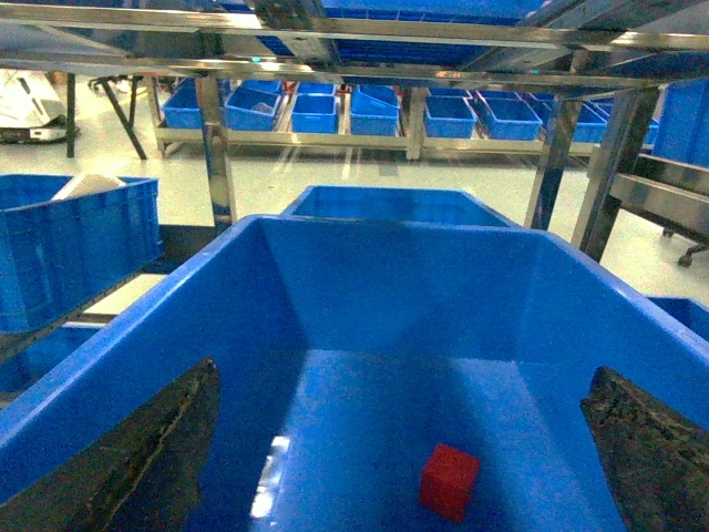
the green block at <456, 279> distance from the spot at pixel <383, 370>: Not found.
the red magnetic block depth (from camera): 32.8 cm.
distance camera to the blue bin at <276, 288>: 53.6 cm.
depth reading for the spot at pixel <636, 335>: 31.9 cm.
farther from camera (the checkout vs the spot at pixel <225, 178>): Checkout not found.
